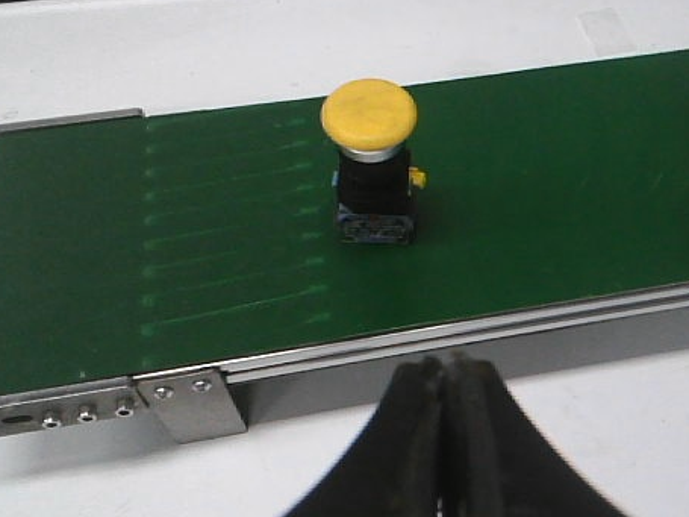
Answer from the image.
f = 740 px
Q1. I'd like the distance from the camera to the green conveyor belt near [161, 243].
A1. The green conveyor belt near [161, 243] sits about 0.346 m away.

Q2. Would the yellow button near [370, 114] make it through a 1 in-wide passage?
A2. no

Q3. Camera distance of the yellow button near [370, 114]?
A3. It's about 0.291 m away.

